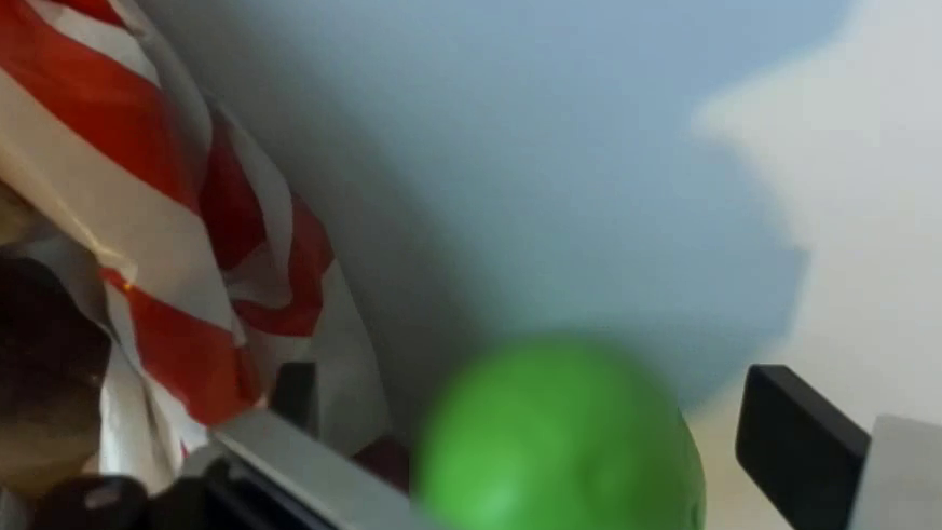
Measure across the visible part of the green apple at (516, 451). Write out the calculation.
Physical span ≈ 7.4 cm
Opposite edges: (417, 448), (701, 458)
Apparent span = √((701 - 417)² + (458 - 448)²) = 284 px
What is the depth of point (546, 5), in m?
0.201
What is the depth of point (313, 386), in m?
0.138
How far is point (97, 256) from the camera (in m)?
0.167
